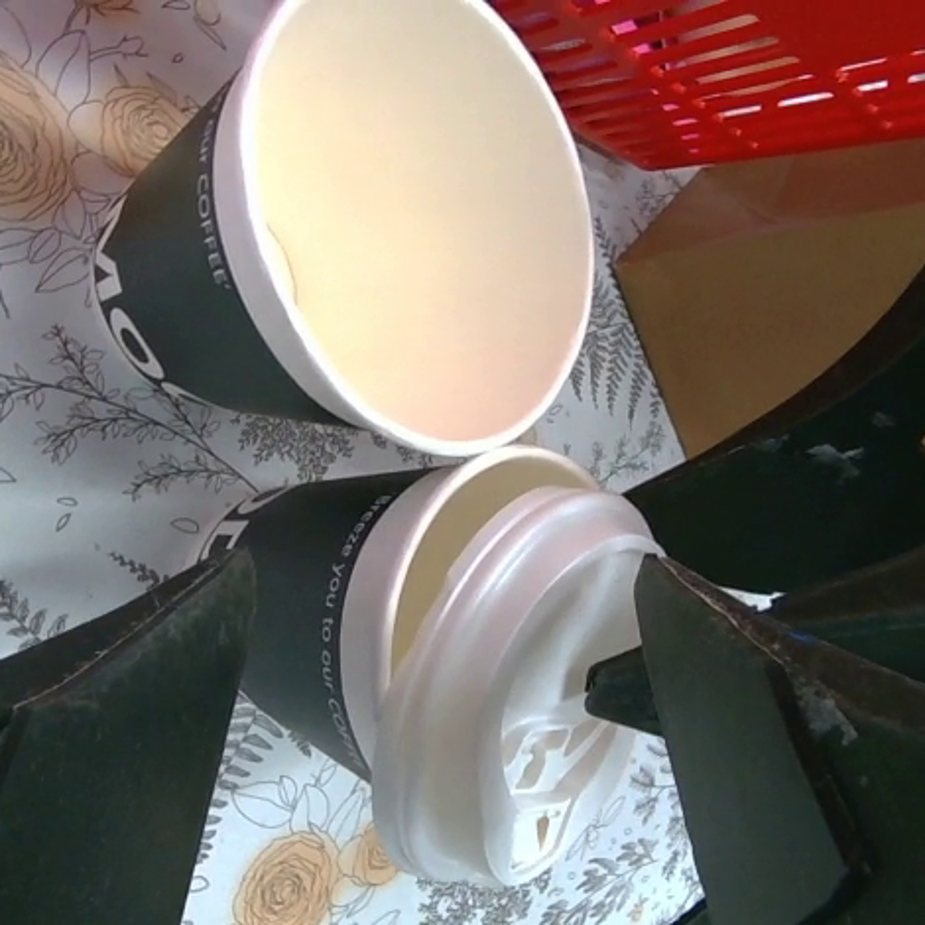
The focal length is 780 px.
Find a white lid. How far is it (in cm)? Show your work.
Position in the image: (496, 768)
Edges: (482, 882), (548, 486)
Apparent size = √((548 - 482)² + (882 - 486)²) = 401 px
Physical size ≈ 8.0 cm
Distance from the camera = focal length × physical size / apparent size = 780 × 8.0 / 401 = 15.6 cm
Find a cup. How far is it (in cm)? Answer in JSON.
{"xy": [353, 246], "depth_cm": 19.9}
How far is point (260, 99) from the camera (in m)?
0.114
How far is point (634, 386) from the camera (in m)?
0.384
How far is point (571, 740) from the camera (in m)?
0.171
